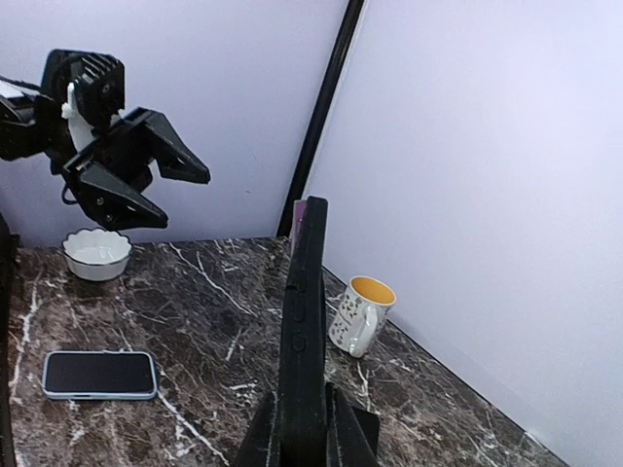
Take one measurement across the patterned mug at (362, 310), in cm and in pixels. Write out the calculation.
Real size ≈ 13.9 cm
Edge pixels: (343, 349), (378, 280)
Size in the image = √((378 − 343)² + (349 − 280)²) = 77 px
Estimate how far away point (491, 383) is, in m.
0.546
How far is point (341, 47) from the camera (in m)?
0.802
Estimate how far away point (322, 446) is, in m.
0.064
